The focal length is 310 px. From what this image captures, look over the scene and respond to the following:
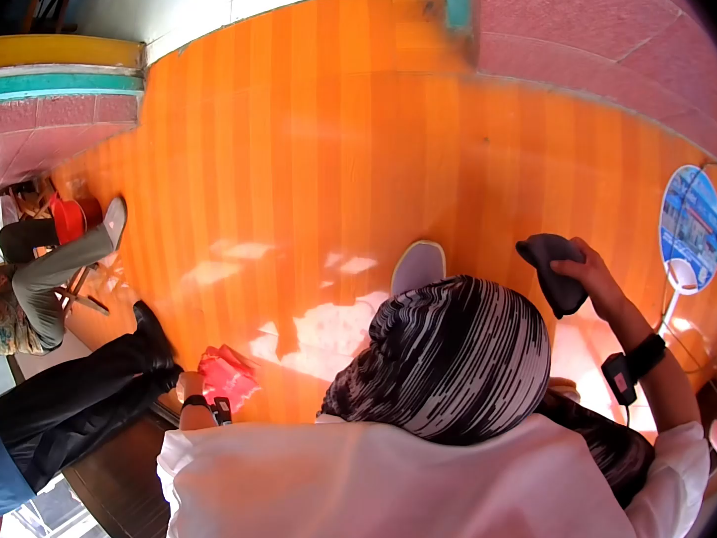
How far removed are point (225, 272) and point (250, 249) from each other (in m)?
0.118

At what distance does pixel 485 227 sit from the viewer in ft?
1.669

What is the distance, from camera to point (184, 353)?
37.13 inches

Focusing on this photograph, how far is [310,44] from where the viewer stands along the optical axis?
494mm

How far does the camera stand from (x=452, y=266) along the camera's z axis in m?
0.548

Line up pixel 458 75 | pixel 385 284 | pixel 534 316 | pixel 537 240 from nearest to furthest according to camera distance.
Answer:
pixel 534 316 < pixel 537 240 < pixel 458 75 < pixel 385 284

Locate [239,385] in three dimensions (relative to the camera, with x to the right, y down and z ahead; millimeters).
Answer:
(-274, 278, 647)

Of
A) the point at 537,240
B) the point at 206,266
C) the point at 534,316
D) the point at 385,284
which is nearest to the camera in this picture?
the point at 534,316

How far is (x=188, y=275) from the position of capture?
802 mm

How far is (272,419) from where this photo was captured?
0.840 meters

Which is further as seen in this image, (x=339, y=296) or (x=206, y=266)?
(x=206, y=266)

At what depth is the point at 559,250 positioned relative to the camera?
343 millimetres

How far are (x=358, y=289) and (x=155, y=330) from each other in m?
0.802

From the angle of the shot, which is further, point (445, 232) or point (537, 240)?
point (445, 232)

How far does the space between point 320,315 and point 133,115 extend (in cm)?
84.9

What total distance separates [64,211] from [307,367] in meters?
1.033

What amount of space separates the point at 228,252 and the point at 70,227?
727 mm

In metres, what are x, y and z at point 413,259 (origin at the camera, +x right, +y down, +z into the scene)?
(0.097, -0.016, 0.530)

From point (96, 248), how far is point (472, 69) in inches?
47.31

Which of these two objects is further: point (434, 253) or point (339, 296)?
point (339, 296)

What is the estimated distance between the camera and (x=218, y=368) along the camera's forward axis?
628 millimetres

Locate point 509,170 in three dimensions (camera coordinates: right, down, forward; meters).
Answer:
(0.265, -0.166, 0.461)

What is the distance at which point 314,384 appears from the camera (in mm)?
752
